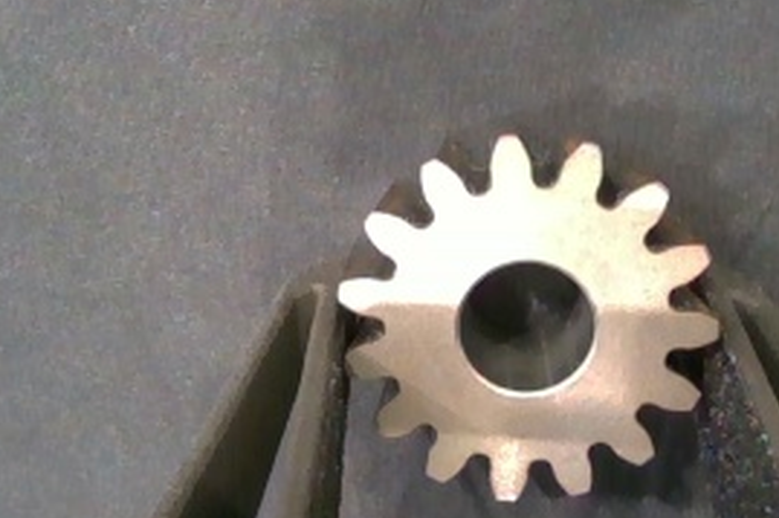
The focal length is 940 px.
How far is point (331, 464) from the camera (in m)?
0.096
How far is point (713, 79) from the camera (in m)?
0.119
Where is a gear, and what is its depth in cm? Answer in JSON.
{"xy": [537, 328], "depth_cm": 12.5}
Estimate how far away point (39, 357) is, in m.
0.136
